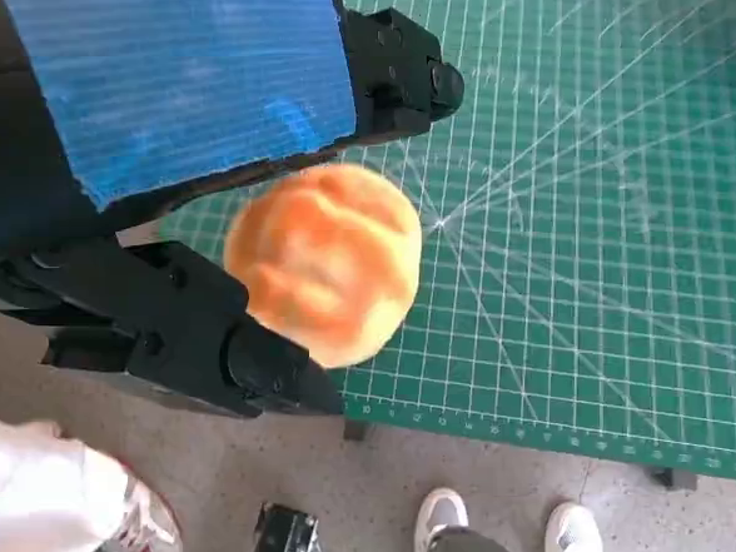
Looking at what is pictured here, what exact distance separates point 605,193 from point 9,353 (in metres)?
1.22

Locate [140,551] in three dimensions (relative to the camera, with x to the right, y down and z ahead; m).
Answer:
(-0.391, 0.474, 0.832)

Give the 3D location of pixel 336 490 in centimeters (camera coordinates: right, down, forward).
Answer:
(-6.2, 41.5, 94.6)

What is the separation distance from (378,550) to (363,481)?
0.12m

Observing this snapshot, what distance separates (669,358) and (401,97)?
13.9 centimetres

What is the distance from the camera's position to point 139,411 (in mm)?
992

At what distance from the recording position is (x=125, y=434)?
38.40 inches

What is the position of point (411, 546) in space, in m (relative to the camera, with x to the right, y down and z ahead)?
(0.081, 0.509, 0.915)

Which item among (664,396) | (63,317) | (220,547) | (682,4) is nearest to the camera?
(63,317)

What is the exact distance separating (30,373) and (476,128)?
1138mm

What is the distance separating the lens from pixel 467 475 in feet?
3.16

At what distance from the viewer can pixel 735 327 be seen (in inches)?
6.99

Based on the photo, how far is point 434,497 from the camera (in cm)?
92.6

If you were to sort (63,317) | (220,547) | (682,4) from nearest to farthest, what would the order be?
(63,317)
(682,4)
(220,547)

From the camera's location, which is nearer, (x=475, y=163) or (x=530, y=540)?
(x=475, y=163)

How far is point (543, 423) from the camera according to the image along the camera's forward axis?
169mm

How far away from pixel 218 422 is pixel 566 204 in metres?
0.93

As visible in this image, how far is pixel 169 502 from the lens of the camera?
0.94 meters

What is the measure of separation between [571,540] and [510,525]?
111mm

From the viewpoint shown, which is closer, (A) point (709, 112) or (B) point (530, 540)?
(A) point (709, 112)

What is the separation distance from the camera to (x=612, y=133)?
8.33 inches

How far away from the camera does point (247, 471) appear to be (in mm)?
953
